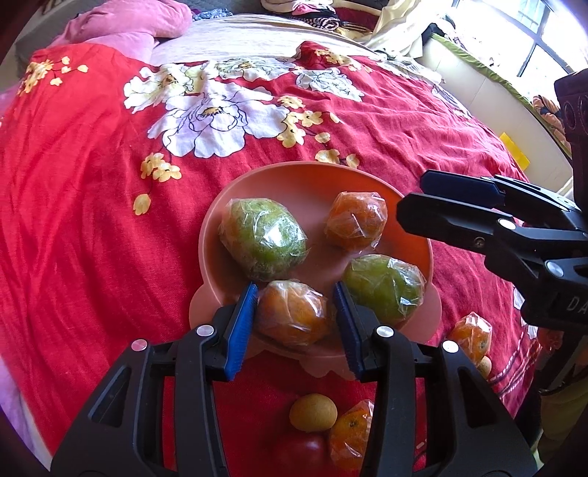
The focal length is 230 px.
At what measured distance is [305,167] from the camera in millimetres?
163

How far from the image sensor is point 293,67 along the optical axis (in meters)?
0.32

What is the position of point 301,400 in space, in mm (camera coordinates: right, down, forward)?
(4, 91, 100)

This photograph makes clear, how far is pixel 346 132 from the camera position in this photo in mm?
205

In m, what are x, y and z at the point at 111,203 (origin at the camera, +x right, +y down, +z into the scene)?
(-0.146, -0.025, 0.137)

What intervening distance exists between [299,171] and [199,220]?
8.0 centimetres

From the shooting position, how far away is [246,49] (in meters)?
0.41

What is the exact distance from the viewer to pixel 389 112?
256 millimetres

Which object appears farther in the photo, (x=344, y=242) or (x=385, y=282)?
(x=344, y=242)

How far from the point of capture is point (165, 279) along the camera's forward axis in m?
0.12

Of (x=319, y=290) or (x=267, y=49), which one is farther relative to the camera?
(x=267, y=49)

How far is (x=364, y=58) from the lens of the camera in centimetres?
41.8

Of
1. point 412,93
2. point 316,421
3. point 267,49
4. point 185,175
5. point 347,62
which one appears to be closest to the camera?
point 316,421

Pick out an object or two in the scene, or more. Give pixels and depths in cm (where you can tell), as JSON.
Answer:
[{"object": "red flowered bedspread", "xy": [92, 191]}, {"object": "wrapped orange", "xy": [292, 312], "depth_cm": 9.6}, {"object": "salmon bowl", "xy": [294, 184], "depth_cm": 16.3}]

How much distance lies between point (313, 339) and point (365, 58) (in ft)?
1.99

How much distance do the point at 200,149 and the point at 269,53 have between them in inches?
16.56

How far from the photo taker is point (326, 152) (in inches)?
7.74

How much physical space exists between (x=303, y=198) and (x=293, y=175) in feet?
0.06
